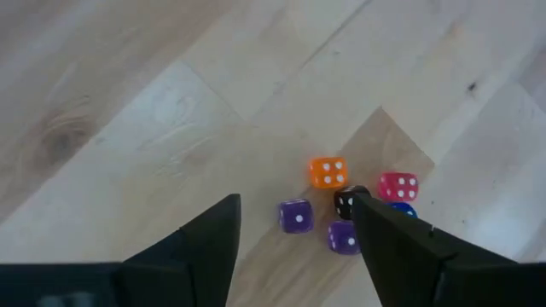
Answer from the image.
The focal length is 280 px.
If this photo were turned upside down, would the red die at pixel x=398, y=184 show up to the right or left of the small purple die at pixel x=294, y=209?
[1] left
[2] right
1
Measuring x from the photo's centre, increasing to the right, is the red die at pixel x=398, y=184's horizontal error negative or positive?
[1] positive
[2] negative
1
